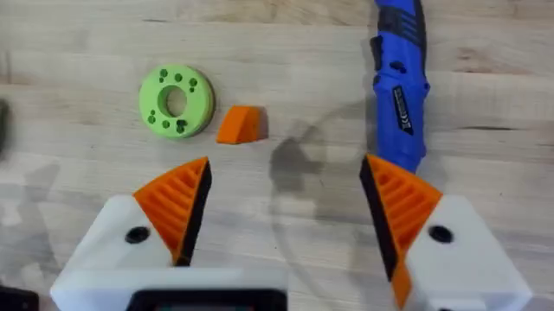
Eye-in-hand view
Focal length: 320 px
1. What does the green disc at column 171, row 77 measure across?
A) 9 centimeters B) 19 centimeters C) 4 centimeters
A)
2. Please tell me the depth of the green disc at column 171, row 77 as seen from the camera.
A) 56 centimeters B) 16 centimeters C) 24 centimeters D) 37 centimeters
D)
